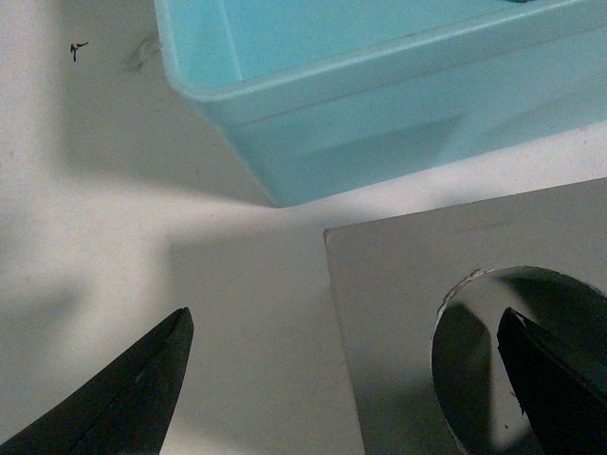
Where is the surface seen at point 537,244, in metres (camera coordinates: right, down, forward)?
(0.062, 0.003, 0.100)

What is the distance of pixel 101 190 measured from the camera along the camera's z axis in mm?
210

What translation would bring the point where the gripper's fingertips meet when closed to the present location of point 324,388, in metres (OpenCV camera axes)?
(0.001, 0.048, 0.068)

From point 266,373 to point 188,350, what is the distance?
8.2 centimetres

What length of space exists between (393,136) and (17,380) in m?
0.21

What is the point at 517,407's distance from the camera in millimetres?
99

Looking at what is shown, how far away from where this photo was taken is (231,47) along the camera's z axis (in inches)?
9.00

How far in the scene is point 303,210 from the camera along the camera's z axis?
196 mm

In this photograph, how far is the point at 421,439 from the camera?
0.287 feet

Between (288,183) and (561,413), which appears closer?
(561,413)

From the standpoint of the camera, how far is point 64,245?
0.20 meters

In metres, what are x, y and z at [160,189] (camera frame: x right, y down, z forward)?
(-0.078, -0.024, 0.207)

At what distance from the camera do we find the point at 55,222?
0.677ft

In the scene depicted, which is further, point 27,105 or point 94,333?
point 27,105

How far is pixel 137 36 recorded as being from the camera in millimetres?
242

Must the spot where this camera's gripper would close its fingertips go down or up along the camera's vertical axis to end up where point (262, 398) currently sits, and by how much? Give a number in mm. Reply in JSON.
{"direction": "down", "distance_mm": 53}

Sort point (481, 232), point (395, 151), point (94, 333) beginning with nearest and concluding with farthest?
point (481, 232) → point (395, 151) → point (94, 333)

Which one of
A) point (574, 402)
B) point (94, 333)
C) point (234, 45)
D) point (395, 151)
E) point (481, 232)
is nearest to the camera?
point (574, 402)

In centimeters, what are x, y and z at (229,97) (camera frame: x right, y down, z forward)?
(-1.9, -3.5, 9.6)

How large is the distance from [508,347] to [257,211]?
13.4 centimetres

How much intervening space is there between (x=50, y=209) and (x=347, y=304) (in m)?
0.19

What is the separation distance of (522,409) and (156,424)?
0.09m

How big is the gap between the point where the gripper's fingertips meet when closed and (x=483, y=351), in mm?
43

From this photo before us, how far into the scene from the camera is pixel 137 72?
0.765ft

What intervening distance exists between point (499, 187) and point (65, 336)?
9.03 inches

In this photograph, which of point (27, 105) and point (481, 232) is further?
point (27, 105)

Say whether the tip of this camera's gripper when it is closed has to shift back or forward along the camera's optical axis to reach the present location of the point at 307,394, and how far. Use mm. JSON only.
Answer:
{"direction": "forward", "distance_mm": 68}
